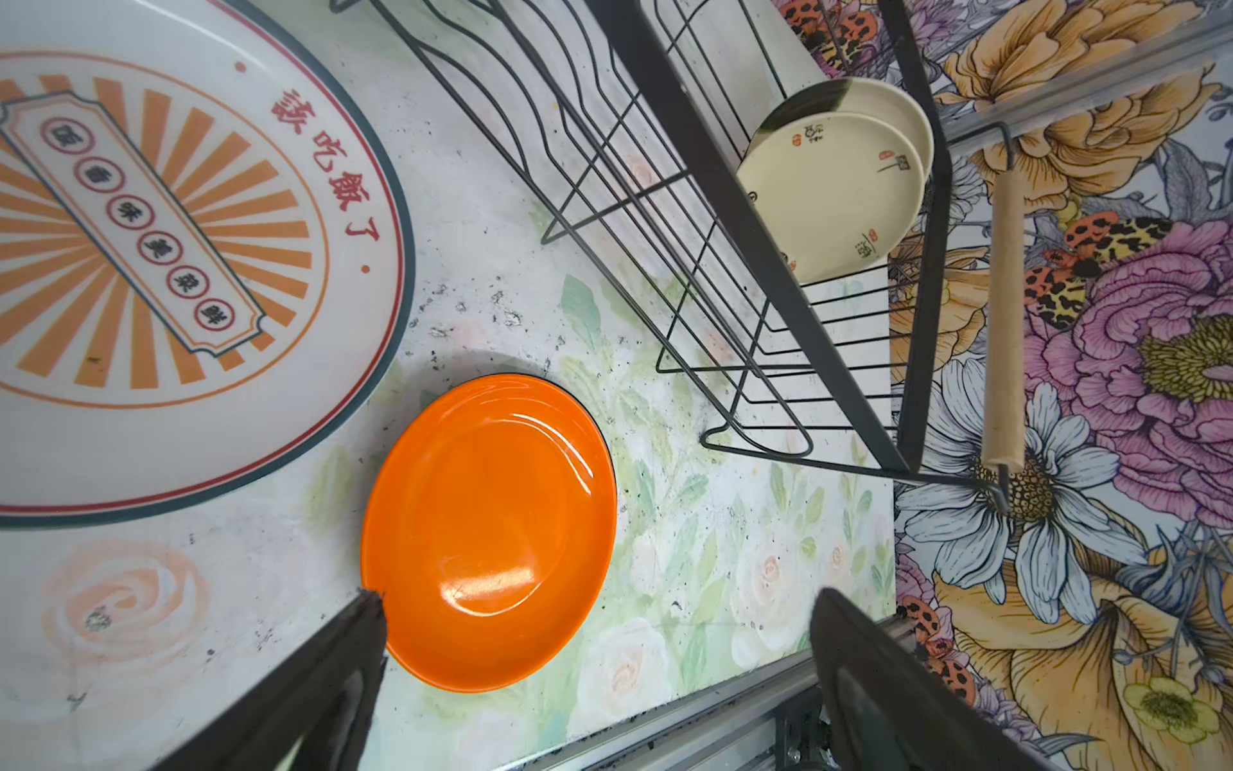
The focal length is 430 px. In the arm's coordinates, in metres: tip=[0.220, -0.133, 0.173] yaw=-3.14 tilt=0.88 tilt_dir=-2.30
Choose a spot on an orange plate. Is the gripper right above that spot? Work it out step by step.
Orange plate: at (490, 525)
Going straight down, the gripper lands at: (403, 523)
Offset right in the picture ≈ 0.049 m
Offset up in the picture ≈ -0.008 m
Picture right, in the arm's axes = (cos(yaw), sin(yaw)) = (cos(-3.14), sin(-3.14)) = (-1.000, -0.002)
Picture up, in the arm's axes = (-sin(yaw), cos(yaw)) = (0.002, -1.000)
Move = offset right · picture right + offset up · picture up = 0.049 · (-1.000, -0.002) + (-0.008) · (0.002, -1.000) = (-0.049, 0.008) m
Goal = tip + move = (0.220, -0.133) + (-0.049, 0.008) = (0.171, -0.125) m
Length of the move = √((-0.049)² + 0.008²) = 0.050 m
Lined up (within 0.02 m)? 0.050 ≥ 0.02, so no
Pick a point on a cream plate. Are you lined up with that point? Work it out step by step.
Cream plate: at (832, 178)
Going straight down, the gripper lands at: (403, 523)
Offset right in the picture ≈ 0.308 m
Offset up in the picture ≈ 0.242 m
Picture right, in the arm's axes = (cos(yaw), sin(yaw)) = (cos(-3.14), sin(-3.14)) = (-1.000, -0.002)
Picture up, in the arm's axes = (-sin(yaw), cos(yaw)) = (0.002, -1.000)
Move = offset right · picture right + offset up · picture up = 0.308 · (-1.000, -0.002) + 0.242 · (0.002, -1.000) = (-0.308, -0.243) m
Goal = tip + move = (0.220, -0.133) + (-0.308, -0.243) = (-0.088, -0.376) m
Length of the move = √((-0.308)² + (-0.243)²) = 0.392 m
Lined up (within 0.02 m)? 0.392 ≥ 0.02, so no
